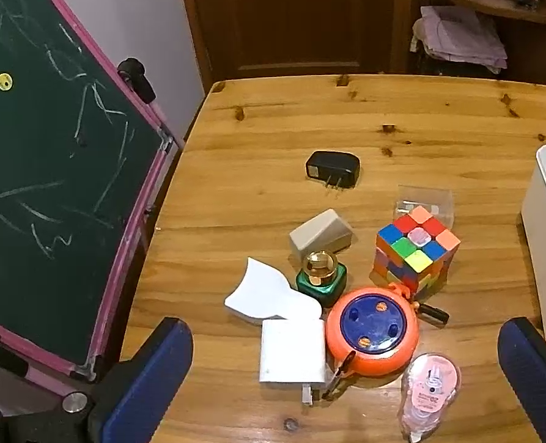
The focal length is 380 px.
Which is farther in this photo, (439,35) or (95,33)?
(439,35)

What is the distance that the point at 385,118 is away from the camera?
20.10 inches

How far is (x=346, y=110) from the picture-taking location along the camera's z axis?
0.54m

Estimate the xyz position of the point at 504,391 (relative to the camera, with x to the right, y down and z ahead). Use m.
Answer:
(0.196, 0.154, 0.260)

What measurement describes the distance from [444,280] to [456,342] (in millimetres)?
67

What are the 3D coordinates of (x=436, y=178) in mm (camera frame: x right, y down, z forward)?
(200, -54, 428)

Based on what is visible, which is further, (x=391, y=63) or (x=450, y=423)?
(x=391, y=63)

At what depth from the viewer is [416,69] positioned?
1.42 m

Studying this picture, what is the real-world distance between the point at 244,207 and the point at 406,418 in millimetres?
289

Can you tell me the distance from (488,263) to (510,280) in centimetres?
3.0

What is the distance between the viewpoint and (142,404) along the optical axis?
0.266 ft

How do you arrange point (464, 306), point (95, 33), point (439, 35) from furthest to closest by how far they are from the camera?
point (439, 35)
point (95, 33)
point (464, 306)

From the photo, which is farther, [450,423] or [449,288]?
[449,288]

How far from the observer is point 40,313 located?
44.3 cm

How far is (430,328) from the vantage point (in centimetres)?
31.4

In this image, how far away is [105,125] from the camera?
0.62 m

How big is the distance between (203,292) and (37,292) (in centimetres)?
27.3

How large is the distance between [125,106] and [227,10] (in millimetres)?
980

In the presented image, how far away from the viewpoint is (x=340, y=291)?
0.35m

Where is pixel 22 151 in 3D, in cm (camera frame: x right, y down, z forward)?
(-37.7, -9.8, 46.0)

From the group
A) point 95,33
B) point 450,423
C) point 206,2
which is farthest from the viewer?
point 206,2

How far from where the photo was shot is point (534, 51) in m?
0.81

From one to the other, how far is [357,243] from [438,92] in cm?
32.9
